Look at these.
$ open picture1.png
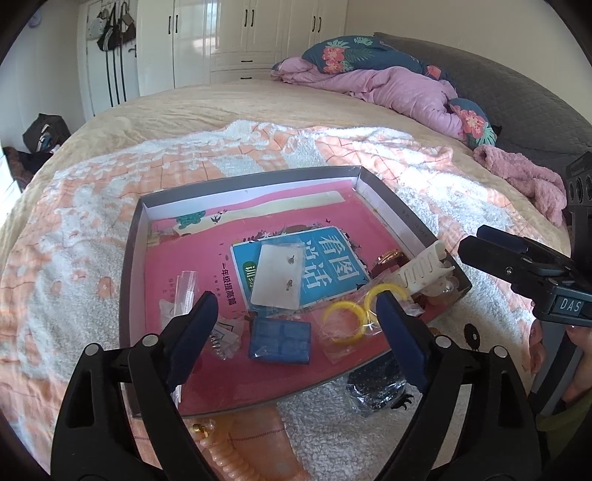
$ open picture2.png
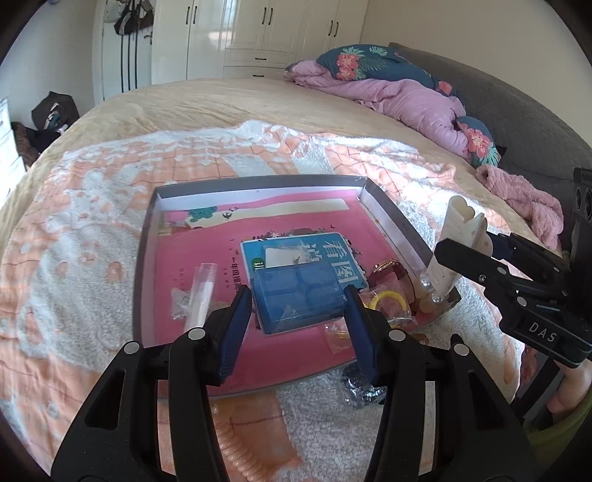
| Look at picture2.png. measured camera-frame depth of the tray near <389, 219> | 30.2 centimetres. |
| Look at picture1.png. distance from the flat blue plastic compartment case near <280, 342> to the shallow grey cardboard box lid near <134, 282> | 13.7 centimetres. |
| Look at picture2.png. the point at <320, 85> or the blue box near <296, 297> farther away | The point at <320, 85>. |
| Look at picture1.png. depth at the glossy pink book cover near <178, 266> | 20.1 centimetres. |
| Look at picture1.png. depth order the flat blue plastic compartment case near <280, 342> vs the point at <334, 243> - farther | The point at <334, 243>. |
